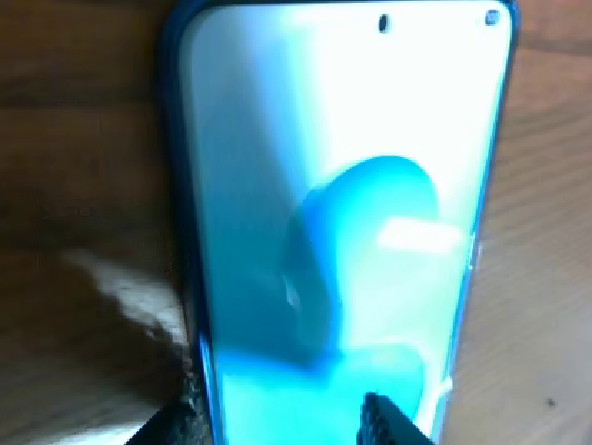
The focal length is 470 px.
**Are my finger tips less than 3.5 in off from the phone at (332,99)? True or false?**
true

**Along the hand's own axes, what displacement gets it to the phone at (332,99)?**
0.4 in to the right, 2.4 in up and 0.5 in forward

